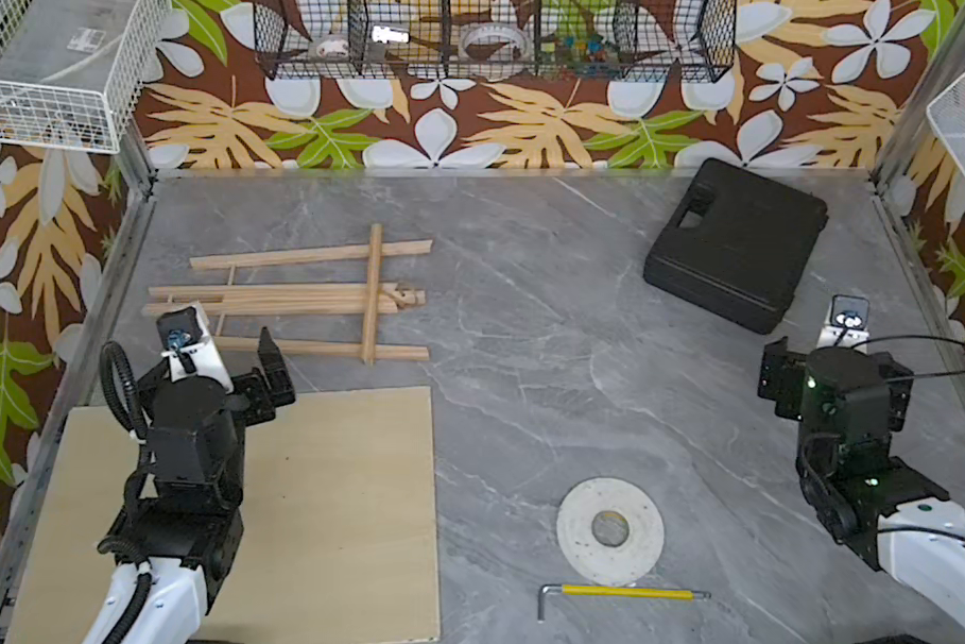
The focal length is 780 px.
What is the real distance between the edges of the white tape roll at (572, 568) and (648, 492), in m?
0.123
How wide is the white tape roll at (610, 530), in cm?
11.3
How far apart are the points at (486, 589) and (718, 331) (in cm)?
46.4
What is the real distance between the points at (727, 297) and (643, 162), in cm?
32.3
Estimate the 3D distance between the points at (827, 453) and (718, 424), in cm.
28.3
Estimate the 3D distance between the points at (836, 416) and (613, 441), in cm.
33.7
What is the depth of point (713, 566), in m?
0.860
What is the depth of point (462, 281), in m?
1.101
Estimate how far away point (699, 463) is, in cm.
93.7
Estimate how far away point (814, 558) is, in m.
0.865
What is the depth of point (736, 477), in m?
0.925
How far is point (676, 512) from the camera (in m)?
0.896
